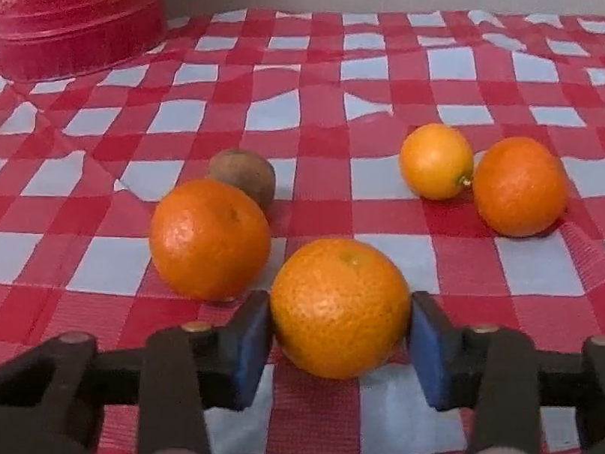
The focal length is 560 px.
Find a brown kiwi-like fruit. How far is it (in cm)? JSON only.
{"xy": [240, 168], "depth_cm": 21.3}
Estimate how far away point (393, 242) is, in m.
0.209
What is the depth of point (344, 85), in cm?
32.9
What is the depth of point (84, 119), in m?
0.306
